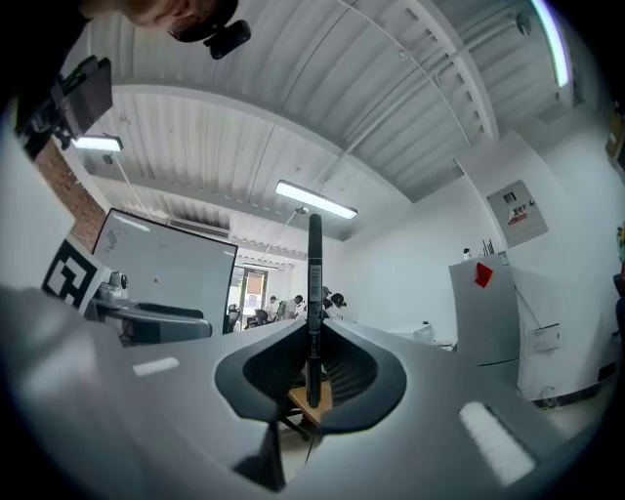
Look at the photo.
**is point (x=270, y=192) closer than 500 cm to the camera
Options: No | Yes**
Yes

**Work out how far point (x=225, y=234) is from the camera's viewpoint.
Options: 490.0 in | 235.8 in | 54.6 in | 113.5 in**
113.5 in

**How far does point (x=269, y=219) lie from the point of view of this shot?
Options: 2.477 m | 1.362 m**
2.477 m

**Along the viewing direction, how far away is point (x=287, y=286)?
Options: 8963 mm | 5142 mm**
5142 mm

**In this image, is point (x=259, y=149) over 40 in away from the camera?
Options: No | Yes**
Yes

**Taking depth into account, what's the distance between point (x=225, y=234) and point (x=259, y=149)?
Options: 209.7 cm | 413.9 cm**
209.7 cm

